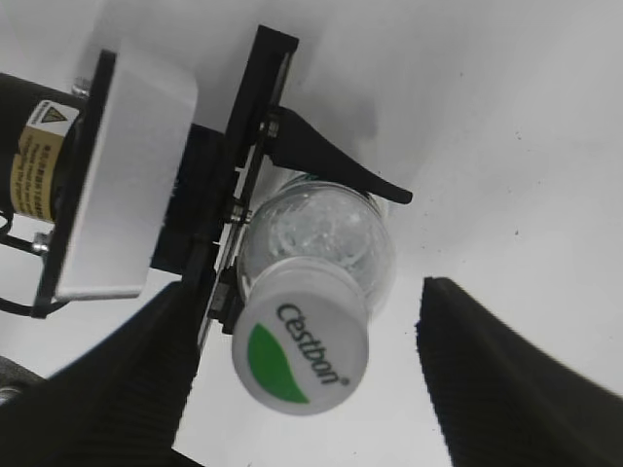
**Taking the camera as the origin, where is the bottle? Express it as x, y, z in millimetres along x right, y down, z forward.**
(-2, 22, 108)

